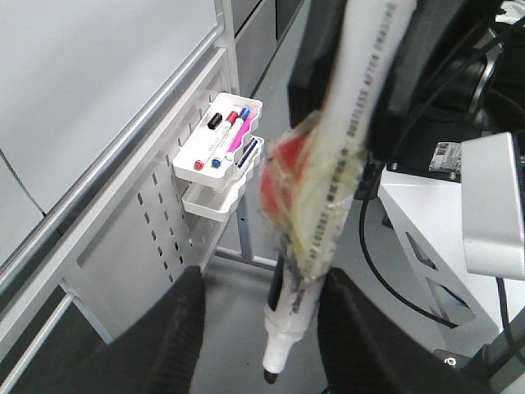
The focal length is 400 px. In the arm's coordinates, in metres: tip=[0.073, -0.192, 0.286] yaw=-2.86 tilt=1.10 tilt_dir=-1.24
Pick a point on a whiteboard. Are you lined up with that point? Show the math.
Whiteboard: at (83, 61)
Where the gripper would land if lowered straight down: (262, 306)
Offset right in the picture ≈ -0.179 m
Offset up in the picture ≈ 0.290 m
Picture right, in the arm's axes = (cos(yaw), sin(yaw)) = (cos(-2.86), sin(-2.86)) = (-0.961, -0.278)
Picture up, in the arm's axes = (-sin(yaw), cos(yaw)) = (0.278, -0.961)
Move = offset right × picture right + offset up × picture up = -0.179 × (-0.961, -0.278) + 0.290 × (0.278, -0.961) = (0.253, -0.229) m
New position = tip + move = (0.073, -0.192) + (0.253, -0.229) = (0.326, -0.421) m
Length of the move = √(0.253² + (-0.229)²) = 0.341 m
Lined up (within 0.02 m)? 0.341 ≥ 0.02, so no
